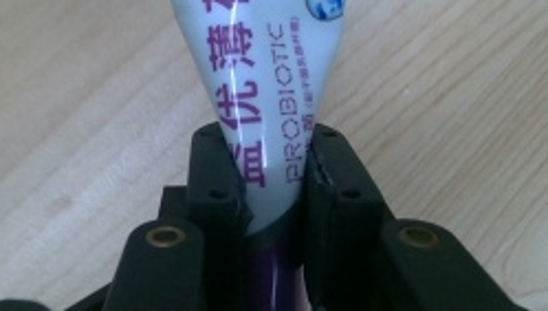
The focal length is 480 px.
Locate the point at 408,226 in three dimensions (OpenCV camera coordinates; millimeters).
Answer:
(21, 11, 78)

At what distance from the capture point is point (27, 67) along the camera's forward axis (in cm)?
14.9

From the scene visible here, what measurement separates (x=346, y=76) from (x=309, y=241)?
0.080 m

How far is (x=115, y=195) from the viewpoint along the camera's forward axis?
150 mm

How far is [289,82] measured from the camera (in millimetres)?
85

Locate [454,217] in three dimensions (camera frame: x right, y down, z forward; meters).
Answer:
(0.056, 0.019, 0.158)

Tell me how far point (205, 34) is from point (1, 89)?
0.342 feet

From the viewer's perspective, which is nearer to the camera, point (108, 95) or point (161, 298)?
point (161, 298)

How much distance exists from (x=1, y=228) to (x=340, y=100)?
0.118 metres

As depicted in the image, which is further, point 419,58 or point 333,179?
point 419,58

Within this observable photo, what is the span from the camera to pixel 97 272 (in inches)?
5.88

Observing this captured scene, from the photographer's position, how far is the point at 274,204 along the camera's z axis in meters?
0.090

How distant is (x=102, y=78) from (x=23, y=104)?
0.092 feet

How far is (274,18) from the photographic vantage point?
8.2cm

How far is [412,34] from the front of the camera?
0.159 m

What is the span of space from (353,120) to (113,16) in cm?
8.6

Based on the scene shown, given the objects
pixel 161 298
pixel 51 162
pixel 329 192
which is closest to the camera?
pixel 161 298

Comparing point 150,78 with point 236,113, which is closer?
point 236,113

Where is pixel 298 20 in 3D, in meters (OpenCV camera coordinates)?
(0.004, -0.023, 0.083)

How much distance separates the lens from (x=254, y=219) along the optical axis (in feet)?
0.294

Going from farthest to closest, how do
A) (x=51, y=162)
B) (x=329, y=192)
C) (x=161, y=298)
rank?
(x=51, y=162)
(x=329, y=192)
(x=161, y=298)

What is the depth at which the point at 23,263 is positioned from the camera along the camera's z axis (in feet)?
0.484

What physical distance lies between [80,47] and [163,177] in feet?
0.169
